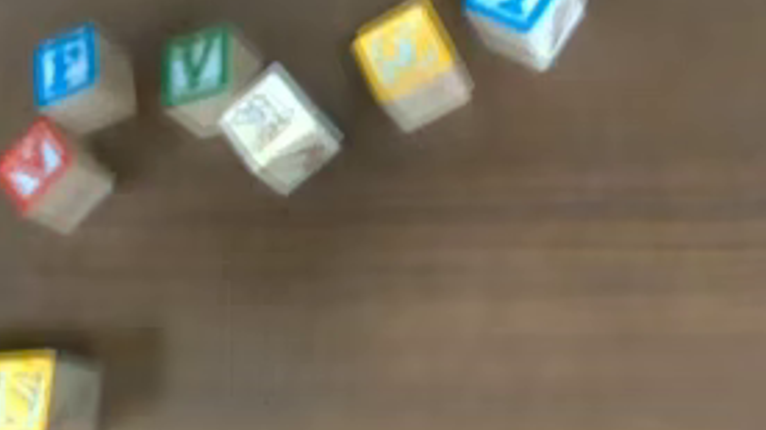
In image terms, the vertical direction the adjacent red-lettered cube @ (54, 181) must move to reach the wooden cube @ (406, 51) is up.
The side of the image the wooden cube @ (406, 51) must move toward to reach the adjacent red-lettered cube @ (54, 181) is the left.
